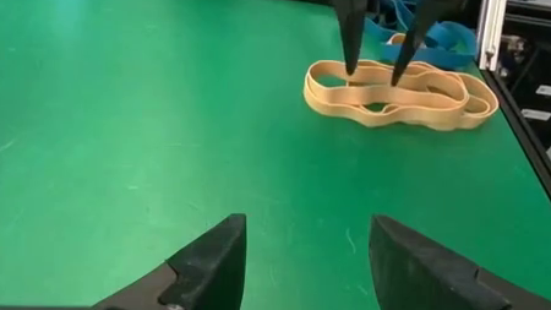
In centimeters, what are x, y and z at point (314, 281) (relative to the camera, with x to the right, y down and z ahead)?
(2.2, 7.4, 23.2)

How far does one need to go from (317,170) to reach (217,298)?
8.97 inches

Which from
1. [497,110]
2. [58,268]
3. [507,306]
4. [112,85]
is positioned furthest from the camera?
[497,110]

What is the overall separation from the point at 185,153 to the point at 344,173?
12.0 cm

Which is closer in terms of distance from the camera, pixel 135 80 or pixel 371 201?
pixel 371 201

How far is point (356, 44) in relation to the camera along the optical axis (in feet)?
1.033

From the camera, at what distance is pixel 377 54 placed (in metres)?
0.433

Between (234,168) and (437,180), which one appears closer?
(234,168)

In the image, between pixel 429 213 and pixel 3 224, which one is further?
pixel 429 213

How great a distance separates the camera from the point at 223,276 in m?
0.079

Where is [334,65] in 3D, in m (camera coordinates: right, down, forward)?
(0.056, -0.085, 0.385)

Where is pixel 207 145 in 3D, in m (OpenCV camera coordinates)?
(-0.052, -0.007, 0.303)

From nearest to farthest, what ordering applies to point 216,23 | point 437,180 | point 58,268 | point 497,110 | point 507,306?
point 507,306
point 58,268
point 437,180
point 497,110
point 216,23

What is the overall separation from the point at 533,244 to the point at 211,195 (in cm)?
22.5

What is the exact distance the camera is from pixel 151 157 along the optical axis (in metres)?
0.285

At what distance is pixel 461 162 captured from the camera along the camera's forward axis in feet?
1.084

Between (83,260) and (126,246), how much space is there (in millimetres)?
24

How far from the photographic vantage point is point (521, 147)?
0.356m

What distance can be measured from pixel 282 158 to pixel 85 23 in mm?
267

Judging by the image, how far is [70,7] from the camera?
429 millimetres

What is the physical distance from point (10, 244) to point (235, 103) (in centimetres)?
19.7

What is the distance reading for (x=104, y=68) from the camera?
35.7cm

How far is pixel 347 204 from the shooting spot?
27.9 centimetres
